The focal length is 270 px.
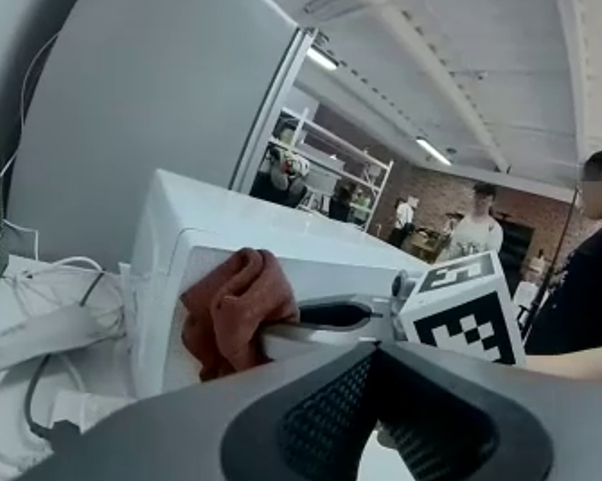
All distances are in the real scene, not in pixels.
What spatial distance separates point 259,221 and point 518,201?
179.67 inches

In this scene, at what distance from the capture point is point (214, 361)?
0.208 metres

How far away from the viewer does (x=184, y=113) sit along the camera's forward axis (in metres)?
0.591

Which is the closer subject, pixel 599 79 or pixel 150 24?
pixel 150 24

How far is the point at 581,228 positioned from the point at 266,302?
4.933 m

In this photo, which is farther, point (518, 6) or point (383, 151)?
point (383, 151)

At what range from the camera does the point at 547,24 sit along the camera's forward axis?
1.110 metres

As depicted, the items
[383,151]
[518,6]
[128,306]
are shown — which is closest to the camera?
[128,306]

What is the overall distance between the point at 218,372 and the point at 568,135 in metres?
4.148

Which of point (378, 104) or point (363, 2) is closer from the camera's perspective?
point (363, 2)

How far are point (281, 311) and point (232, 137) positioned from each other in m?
0.603

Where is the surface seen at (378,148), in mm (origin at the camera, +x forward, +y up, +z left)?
(4337, 1597, -1283)

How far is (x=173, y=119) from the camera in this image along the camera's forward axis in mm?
580

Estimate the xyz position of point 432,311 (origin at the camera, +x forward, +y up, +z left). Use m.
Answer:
(0.135, -0.041, -0.070)

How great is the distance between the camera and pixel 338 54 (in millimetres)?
3215

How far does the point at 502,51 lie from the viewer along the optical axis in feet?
5.514

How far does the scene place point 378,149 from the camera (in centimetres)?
434.2

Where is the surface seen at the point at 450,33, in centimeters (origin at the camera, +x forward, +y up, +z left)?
(185.0, 196.6, -130.0)

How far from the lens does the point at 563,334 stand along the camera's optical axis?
542mm

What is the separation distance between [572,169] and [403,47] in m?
3.216

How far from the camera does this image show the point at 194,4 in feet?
1.562

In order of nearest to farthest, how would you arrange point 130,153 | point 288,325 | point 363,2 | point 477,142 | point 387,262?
point 288,325 < point 387,262 < point 130,153 < point 363,2 < point 477,142

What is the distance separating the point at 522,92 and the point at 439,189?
2.026 metres
